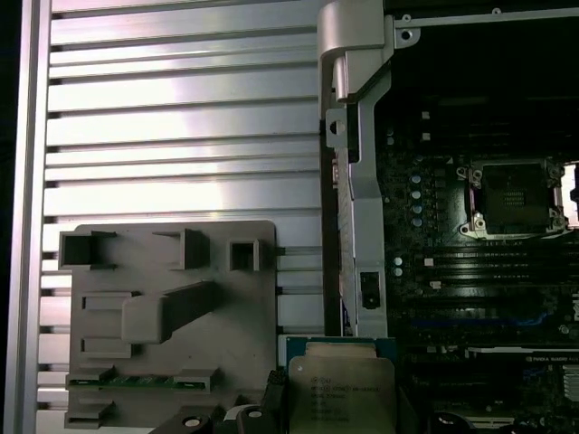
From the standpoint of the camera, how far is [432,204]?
1.105 ft

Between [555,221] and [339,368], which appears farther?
[555,221]

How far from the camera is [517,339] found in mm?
271

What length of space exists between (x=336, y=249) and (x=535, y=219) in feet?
0.604

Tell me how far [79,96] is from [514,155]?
18.07 inches

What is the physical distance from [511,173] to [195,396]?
1.222ft

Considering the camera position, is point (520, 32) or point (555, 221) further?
point (555, 221)

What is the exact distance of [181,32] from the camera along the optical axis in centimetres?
39.0

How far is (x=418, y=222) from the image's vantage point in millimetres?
331

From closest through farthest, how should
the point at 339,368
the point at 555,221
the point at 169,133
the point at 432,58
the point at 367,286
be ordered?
the point at 339,368, the point at 367,286, the point at 432,58, the point at 555,221, the point at 169,133

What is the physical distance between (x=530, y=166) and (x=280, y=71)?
26.0 centimetres

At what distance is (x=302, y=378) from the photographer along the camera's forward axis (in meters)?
0.144

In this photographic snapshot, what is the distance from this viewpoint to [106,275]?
1.223 ft

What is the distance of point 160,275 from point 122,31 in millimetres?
276

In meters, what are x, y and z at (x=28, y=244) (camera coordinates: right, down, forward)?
(-0.286, 0.025, 0.391)

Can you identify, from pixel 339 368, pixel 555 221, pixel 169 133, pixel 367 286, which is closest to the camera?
pixel 339 368

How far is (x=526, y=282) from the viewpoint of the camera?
32.3 centimetres

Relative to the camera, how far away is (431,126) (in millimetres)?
333

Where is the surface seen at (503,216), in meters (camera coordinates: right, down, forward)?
(0.199, -0.005, 0.328)

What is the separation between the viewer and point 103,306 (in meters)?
0.366

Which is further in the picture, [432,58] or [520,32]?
[432,58]

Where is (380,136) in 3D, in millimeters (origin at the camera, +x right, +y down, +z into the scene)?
(89, -83, 345)

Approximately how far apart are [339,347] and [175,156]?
0.297 meters
